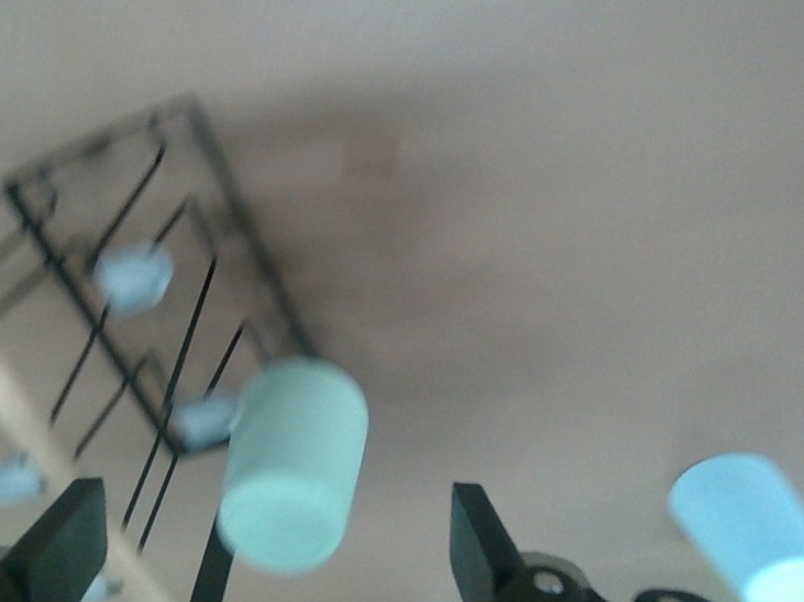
[request] Teleop here, how wide is the pale green cup at [293, 464] so I can set the jaws?
Options: 0.06 m | 0.13 m
[reply] 0.06 m
[request] Compute the real length of the pale green cup at [293, 464].
Options: 0.40 m | 0.77 m | 0.11 m | 0.21 m
[reply] 0.11 m
[request] Give me the depth of the light blue cup at [748, 529].
Options: 3.00 m | 1.49 m | 0.37 m | 0.74 m
[reply] 0.37 m
[request] Estimate how far the pale green cup at [293, 464] lies from the light blue cup at [748, 529] in the physical scene.
Options: 0.31 m | 2.23 m | 1.16 m | 0.60 m
[reply] 0.31 m
